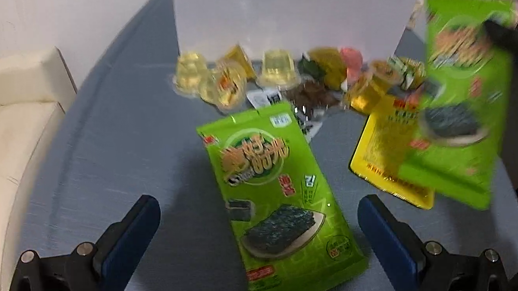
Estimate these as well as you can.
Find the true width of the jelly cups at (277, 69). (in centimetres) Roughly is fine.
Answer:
Best guess: 4 centimetres.
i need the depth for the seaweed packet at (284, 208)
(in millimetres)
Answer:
About 147 millimetres.
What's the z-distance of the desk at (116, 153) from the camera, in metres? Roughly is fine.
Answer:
Around 0.18 metres.
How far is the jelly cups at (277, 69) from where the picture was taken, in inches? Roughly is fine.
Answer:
9 inches or so.
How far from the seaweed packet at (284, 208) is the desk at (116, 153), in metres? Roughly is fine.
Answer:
About 0.15 metres.
